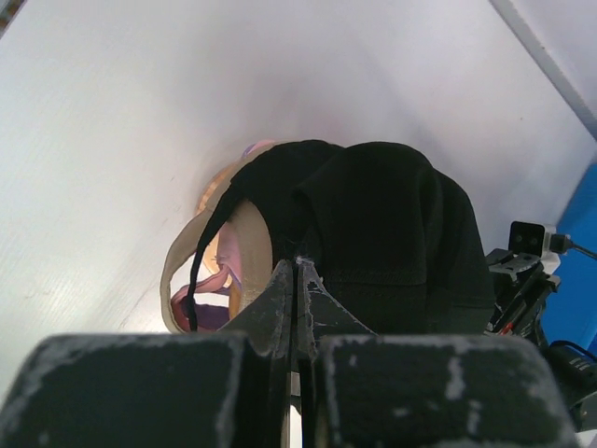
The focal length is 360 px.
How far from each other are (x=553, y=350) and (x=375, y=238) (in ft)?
1.123

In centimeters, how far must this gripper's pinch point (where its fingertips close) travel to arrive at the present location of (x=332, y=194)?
4.1

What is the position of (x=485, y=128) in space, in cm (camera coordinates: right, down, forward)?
(25.3, -13.2, 49.4)

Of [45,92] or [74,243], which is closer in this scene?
[45,92]

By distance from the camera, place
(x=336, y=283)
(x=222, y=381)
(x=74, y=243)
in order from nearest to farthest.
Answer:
1. (x=222, y=381)
2. (x=336, y=283)
3. (x=74, y=243)

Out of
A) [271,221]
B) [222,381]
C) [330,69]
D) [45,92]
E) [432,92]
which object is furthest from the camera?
[432,92]

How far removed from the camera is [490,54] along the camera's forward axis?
0.475 metres

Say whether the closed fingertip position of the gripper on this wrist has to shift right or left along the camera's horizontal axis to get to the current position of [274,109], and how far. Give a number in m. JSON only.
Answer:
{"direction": "left", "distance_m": 0.027}

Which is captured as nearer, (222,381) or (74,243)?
(222,381)

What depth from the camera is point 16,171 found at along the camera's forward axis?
0.333 metres

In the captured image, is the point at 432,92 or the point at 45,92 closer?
the point at 45,92

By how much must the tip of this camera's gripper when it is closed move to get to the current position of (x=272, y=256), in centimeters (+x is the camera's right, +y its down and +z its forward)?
(-1.1, -0.4, 2.3)

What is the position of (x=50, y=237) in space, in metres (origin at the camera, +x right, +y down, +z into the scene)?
(-0.245, 0.013, 0.352)

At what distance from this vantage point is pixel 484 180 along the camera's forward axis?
509 millimetres

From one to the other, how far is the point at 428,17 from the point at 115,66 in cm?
36.0

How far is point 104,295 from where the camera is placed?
377 mm

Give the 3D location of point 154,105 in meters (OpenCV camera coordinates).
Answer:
(-0.146, -0.118, 0.359)

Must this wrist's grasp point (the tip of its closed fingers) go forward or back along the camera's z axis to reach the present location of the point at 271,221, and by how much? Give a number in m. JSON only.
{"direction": "forward", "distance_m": 0.027}

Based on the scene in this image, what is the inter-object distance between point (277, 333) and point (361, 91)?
0.399 meters

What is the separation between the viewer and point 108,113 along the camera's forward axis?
0.348 m

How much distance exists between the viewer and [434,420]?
3.0 centimetres

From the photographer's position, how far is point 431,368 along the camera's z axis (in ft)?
0.106

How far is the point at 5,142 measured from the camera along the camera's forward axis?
327 mm

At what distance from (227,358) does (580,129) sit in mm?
698

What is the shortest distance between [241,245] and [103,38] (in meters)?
0.284

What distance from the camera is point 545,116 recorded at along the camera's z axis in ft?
1.725

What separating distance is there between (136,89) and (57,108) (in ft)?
0.239
